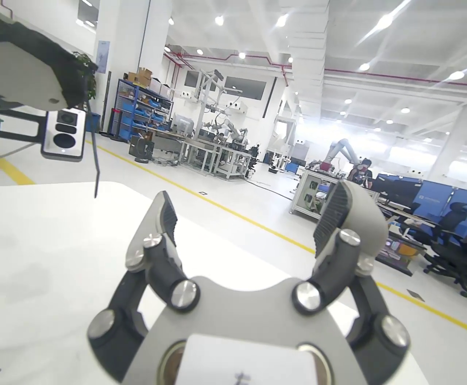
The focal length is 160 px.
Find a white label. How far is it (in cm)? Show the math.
Position in the image: (249, 361)
Endpoints: (181, 359), (315, 359)
Span in pixels = 315 - 181 = 134 px
Real span: about 3.4 cm
Distance from the camera = focal length * real span / span in pixels = 160 * 3.4 / 134 = 4.1 cm
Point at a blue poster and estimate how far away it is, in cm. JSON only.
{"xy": [103, 54], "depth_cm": 383.4}
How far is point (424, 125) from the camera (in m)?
4.908
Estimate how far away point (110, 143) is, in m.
3.926
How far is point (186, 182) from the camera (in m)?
3.020
